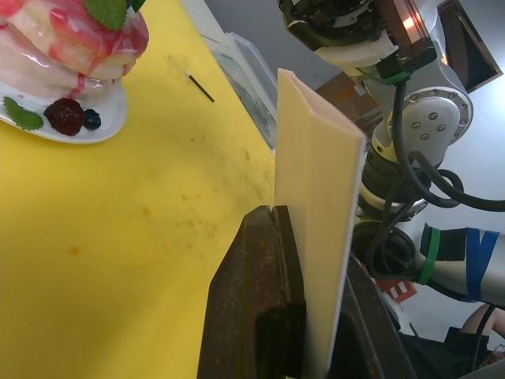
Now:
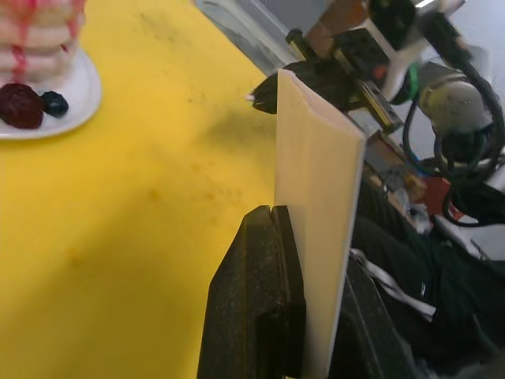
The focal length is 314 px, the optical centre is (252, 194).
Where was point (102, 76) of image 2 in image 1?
[126, 101]
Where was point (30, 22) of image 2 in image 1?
[100, 61]
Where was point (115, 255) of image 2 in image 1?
[106, 254]
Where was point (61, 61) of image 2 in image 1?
[106, 90]
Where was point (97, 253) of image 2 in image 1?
[92, 249]
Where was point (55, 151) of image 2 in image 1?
[77, 157]
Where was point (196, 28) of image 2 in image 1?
[210, 76]
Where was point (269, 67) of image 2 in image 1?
[263, 124]
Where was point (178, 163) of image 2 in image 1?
[171, 190]
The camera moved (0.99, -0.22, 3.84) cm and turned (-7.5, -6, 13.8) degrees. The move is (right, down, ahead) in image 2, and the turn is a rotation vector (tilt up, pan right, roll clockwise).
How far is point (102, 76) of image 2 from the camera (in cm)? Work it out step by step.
Same point in image 1: (126, 101)
Lens distortion: small
Corrected for the turn = (126, 101) rotated by (7.5, 6, -13.8) degrees = (135, 89)
Parallax in x = 135 − 102 = 33 px
Pixels from centre = 135 − 252 = -117 px
Depth = (focal length × move right − pixels from centre × move ahead) / parallax = (314 × 0.99 − (-117) × 3.84) / 33 = (310.86 − (-449.28)) / 33 = 760.14 / 33 = 23.0 cm
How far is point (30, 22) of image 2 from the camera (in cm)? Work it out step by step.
Same point in image 1: (100, 61)
Lens distortion: small
Corrected for the turn = (100, 61) rotated by (7.5, 6, -13.8) degrees = (99, 56)
Parallax in x = 99 − 30 = 69 px
Pixels from centre = 99 − 252 = -153 px
Depth = (focal length × move right − pixels from centre × move ahead) / parallax = (314 × 0.99 − (-153) × 3.84) / 69 = (310.86 − (-587.52)) / 69 = 898.38 / 69 = 13.0 cm
